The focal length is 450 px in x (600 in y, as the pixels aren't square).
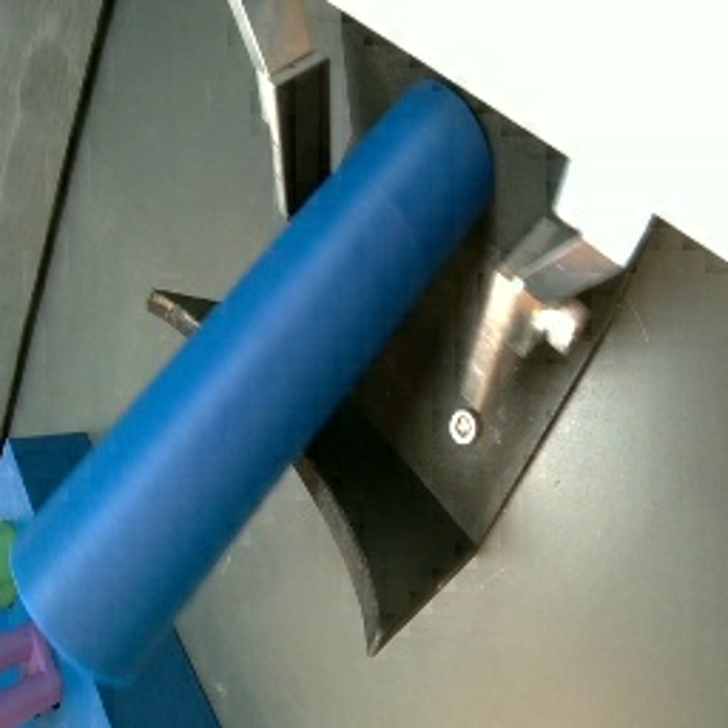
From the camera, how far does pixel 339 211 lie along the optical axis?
0.13 metres

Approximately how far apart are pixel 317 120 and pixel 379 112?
45 millimetres

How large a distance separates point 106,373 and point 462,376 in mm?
268

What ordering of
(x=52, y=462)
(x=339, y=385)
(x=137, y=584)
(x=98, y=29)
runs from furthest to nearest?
(x=98, y=29)
(x=52, y=462)
(x=339, y=385)
(x=137, y=584)

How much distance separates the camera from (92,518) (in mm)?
103

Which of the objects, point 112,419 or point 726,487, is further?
point 112,419

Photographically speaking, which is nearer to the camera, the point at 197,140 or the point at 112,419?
the point at 197,140

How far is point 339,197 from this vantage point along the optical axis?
130mm

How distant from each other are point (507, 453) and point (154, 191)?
0.25m

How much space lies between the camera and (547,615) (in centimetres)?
15.6

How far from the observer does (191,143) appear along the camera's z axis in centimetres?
27.1

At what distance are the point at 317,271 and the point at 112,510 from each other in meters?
0.07

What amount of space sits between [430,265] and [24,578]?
12.0 cm

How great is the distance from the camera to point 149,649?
11.3 cm

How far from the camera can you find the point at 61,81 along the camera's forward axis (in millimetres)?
329

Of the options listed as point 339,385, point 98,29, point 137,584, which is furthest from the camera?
point 98,29

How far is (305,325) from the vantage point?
0.12 metres

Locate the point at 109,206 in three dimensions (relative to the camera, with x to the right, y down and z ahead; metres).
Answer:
(-0.180, -0.088, 0.323)

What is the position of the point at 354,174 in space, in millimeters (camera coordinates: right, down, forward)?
(0, -43, 134)

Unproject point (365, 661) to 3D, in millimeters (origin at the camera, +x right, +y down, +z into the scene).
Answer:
(4, 98, 196)

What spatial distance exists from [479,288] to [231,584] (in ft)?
0.58

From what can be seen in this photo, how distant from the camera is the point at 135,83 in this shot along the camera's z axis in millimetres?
308

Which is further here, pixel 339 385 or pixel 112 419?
pixel 112 419
